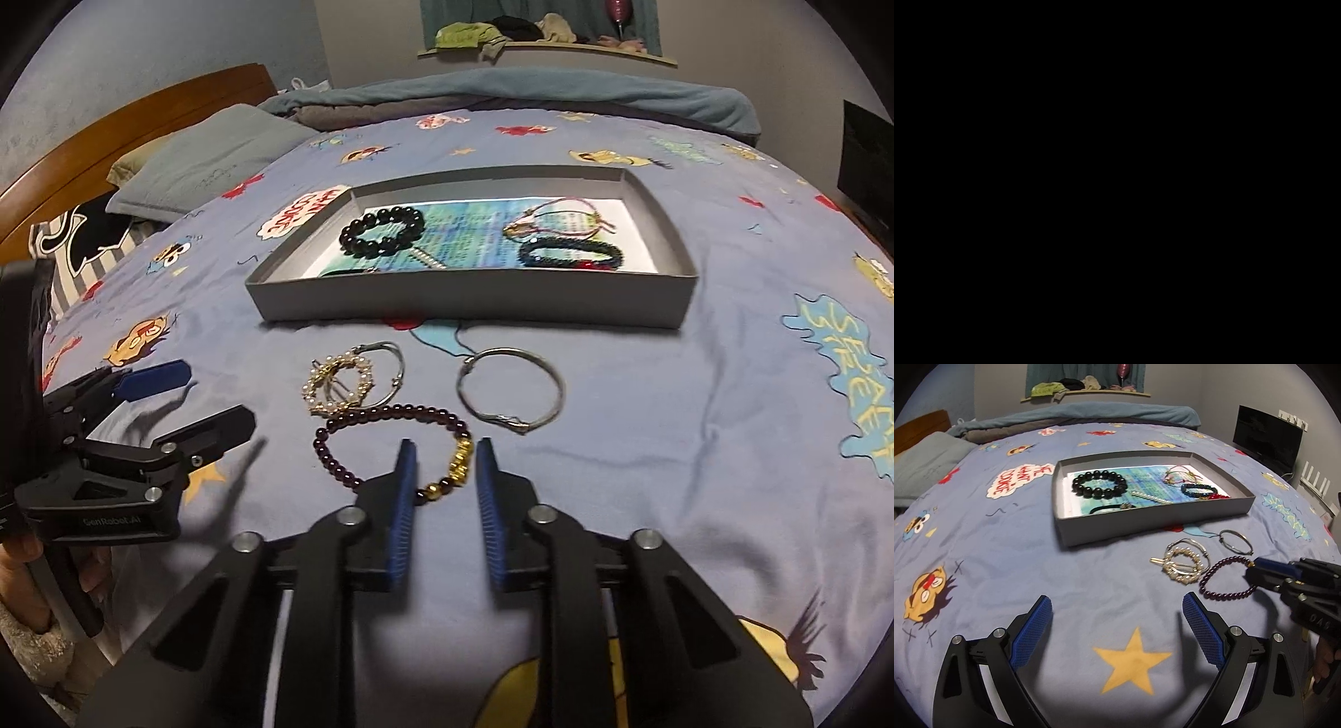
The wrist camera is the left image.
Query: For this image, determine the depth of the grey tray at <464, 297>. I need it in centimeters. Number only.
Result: 18
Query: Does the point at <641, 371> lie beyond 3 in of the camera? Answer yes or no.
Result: Yes
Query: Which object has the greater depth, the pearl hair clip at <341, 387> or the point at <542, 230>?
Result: point at <542, 230>
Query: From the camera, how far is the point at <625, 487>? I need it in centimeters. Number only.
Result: 11
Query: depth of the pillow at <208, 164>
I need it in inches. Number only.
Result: 26
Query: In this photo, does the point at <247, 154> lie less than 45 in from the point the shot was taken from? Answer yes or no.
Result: Yes
